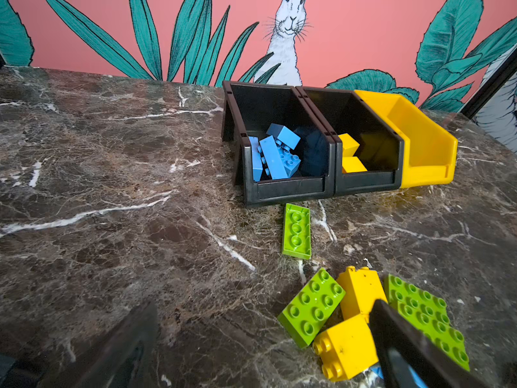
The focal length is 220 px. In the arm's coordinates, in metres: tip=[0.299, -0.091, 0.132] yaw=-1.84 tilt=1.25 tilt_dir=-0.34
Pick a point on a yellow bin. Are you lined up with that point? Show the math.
Yellow bin: at (429, 150)
Going straight down, the gripper lands at: (228, 363)
Error right in the image ≈ 0.327 m
Error up in the image ≈ 0.282 m
Image right, in the arm's axes = (cos(yaw), sin(yaw)) = (cos(-1.84), sin(-1.84)) = (-0.266, -0.964)
Image up, in the arm's axes = (-sin(yaw), cos(yaw)) = (0.964, -0.266)
Move = error right * image right + error up * image up = 0.327 * (-0.266, -0.964) + 0.282 * (0.964, -0.266) = (0.185, -0.390) m
Target = tip + move = (0.299, -0.091) + (0.185, -0.390) = (0.484, -0.481) m
Length of the move = sqrt(0.185^2 + (-0.390)^2) = 0.432 m
Lined up (within 0.02 m)? 0.432 >= 0.02, so no
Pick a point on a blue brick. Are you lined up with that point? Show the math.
Blue brick: at (281, 132)
Going straight down, the gripper lands at: (228, 363)
Error right in the image ≈ 0.047 m
Error up in the image ≈ 0.240 m
Image right, in the arm's axes = (cos(yaw), sin(yaw)) = (cos(-1.84), sin(-1.84)) = (-0.266, -0.964)
Image up, in the arm's axes = (-sin(yaw), cos(yaw)) = (0.964, -0.266)
Move = error right * image right + error up * image up = 0.047 * (-0.266, -0.964) + 0.240 * (0.964, -0.266) = (0.219, -0.109) m
Target = tip + move = (0.299, -0.091) + (0.219, -0.109) = (0.518, -0.200) m
Length of the move = sqrt(0.219^2 + (-0.109)^2) = 0.245 m
Lined up (within 0.02 m)? 0.245 >= 0.02, so no
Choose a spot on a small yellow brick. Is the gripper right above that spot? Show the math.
Small yellow brick: at (350, 144)
Going straight down, the gripper lands at: (228, 363)
Error right in the image ≈ 0.173 m
Error up in the image ≈ 0.271 m
Image right, in the arm's axes = (cos(yaw), sin(yaw)) = (cos(-1.84), sin(-1.84)) = (-0.266, -0.964)
Image up, in the arm's axes = (-sin(yaw), cos(yaw)) = (0.964, -0.266)
Move = error right * image right + error up * image up = 0.173 * (-0.266, -0.964) + 0.271 * (0.964, -0.266) = (0.215, -0.239) m
Target = tip + move = (0.299, -0.091) + (0.215, -0.239) = (0.514, -0.330) m
Length of the move = sqrt(0.215^2 + (-0.239)^2) = 0.321 m
Lined up (within 0.02 m)? 0.321 >= 0.02, so no
